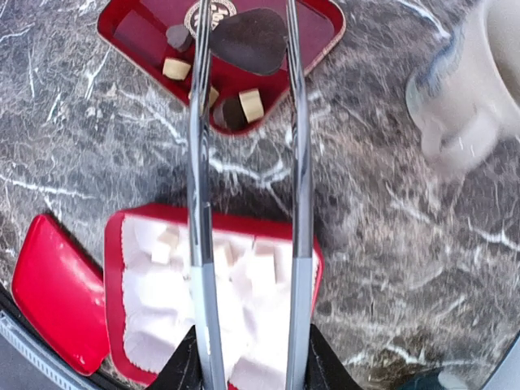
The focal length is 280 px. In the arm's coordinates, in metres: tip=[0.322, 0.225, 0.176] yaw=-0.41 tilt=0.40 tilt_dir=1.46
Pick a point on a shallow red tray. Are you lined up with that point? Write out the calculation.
Shallow red tray: at (277, 231)
Where the gripper would land: (275, 243)
Error right in the image ~ 0.003 m
Error up in the image ~ 0.016 m
Image right, in the arm's axes = (cos(yaw), sin(yaw)) = (cos(-0.41), sin(-0.41)) = (0.917, -0.399)
Image up, in the arm's axes = (-sin(yaw), cos(yaw)) = (0.399, 0.917)
Move = error right * image right + error up * image up = 0.003 * (0.917, -0.399) + 0.016 * (0.399, 0.917) = (0.009, 0.013) m
Target = tip + move = (0.322, 0.225) + (0.009, 0.013) = (0.331, 0.238) m
Length of the move = sqrt(0.009**2 + 0.013**2) = 0.016 m
Lined up (within 0.02 m)? 0.016 < 0.02, so yes
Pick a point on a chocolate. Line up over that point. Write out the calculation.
Chocolate: at (179, 36)
Where the gripper would land: (275, 243)
Error right in the image ~ -0.087 m
Error up in the image ~ 0.197 m
Image right, in the arm's axes = (cos(yaw), sin(yaw)) = (cos(-0.41), sin(-0.41)) = (0.917, -0.399)
Image up, in the arm's axes = (-sin(yaw), cos(yaw)) = (0.399, 0.917)
Move = error right * image right + error up * image up = -0.087 * (0.917, -0.399) + 0.197 * (0.399, 0.917) = (-0.001, 0.215) m
Target = tip + move = (0.322, 0.225) + (-0.001, 0.215) = (0.321, 0.440) m
Length of the move = sqrt((-0.001)**2 + 0.215**2) = 0.215 m
Lined up before the move (within 0.02 m)? 0.215 >= 0.02, so no
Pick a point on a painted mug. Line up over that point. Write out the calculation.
Painted mug: at (463, 99)
Where the gripper would land: (275, 243)
Error right in the image ~ 0.122 m
Error up in the image ~ 0.106 m
Image right, in the arm's axes = (cos(yaw), sin(yaw)) = (cos(-0.41), sin(-0.41)) = (0.917, -0.399)
Image up, in the arm's axes = (-sin(yaw), cos(yaw)) = (0.399, 0.917)
Move = error right * image right + error up * image up = 0.122 * (0.917, -0.399) + 0.106 * (0.399, 0.917) = (0.154, 0.049) m
Target = tip + move = (0.322, 0.225) + (0.154, 0.049) = (0.476, 0.274) m
Length of the move = sqrt(0.154**2 + 0.049**2) = 0.162 m
Lined up before the move (within 0.02 m)? 0.162 >= 0.02, so no
